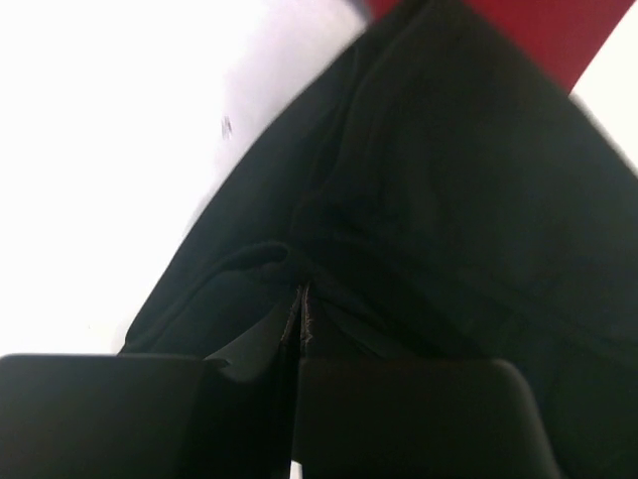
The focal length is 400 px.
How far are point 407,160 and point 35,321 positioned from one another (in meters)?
0.185

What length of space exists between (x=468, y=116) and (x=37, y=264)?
0.653ft

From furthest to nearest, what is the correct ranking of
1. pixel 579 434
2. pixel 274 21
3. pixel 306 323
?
pixel 579 434
pixel 274 21
pixel 306 323

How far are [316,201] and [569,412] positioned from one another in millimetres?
201

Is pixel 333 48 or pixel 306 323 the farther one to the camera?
pixel 333 48

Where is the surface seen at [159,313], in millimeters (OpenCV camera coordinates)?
(-75, 35, 186)

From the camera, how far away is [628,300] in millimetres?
194

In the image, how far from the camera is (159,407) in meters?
0.031

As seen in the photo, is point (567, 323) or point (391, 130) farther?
point (567, 323)

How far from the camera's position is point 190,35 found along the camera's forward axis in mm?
157

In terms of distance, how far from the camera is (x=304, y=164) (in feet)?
0.554

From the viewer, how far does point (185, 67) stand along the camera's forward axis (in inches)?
6.30

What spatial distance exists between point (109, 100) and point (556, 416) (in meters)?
0.285

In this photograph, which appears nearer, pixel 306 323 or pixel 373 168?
pixel 306 323

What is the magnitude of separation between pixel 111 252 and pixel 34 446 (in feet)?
0.545

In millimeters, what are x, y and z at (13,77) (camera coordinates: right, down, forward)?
(-117, -62, 150)

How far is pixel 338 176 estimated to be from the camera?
16.6cm

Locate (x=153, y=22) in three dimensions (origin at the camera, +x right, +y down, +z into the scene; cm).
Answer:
(-6.4, -8.4, 15.3)

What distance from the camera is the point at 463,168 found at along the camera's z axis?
17.2 cm

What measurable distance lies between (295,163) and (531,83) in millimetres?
105

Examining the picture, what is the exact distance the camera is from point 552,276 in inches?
7.42

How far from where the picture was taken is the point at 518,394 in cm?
3.2

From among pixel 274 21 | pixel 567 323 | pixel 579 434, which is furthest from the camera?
pixel 579 434
